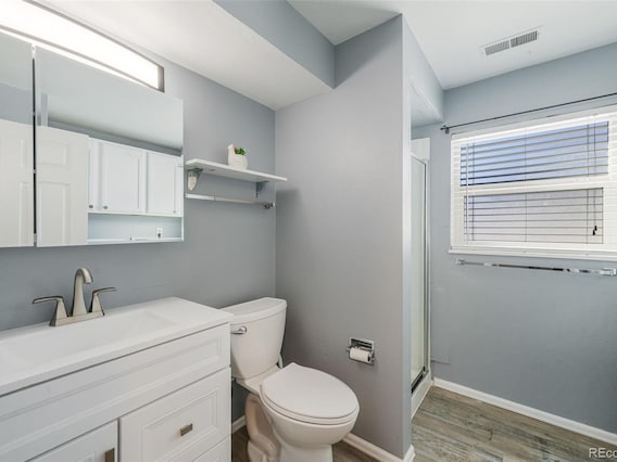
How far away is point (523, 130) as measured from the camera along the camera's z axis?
197 cm

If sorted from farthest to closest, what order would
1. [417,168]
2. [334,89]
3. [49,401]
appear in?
[417,168] → [334,89] → [49,401]

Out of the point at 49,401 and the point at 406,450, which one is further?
the point at 406,450

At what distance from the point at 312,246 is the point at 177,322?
954 mm

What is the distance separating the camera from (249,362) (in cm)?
153

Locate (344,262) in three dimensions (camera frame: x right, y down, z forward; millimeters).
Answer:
(226, 198, 1708)

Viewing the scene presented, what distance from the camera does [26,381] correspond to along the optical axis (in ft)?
2.39

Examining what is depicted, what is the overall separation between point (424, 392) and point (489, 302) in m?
0.86

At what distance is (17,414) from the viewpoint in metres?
0.73

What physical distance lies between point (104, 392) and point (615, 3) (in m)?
2.77

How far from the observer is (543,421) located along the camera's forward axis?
72.3 inches

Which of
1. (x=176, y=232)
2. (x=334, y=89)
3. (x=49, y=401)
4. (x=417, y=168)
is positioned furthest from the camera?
(x=417, y=168)

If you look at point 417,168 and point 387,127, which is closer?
point 387,127

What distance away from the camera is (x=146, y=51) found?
1404 millimetres

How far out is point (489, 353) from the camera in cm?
205

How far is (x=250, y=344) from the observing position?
152 centimetres

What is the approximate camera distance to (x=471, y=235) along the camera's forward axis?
217 cm

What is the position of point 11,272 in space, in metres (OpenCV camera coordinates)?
(-1.11, 0.16, 1.05)

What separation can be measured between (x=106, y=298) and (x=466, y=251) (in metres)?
2.31

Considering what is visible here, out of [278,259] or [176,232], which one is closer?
[176,232]

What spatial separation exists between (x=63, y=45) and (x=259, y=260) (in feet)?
4.73

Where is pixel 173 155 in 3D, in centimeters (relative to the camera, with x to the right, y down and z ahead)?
(-71, -40, 147)

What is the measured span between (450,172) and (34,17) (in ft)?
8.25
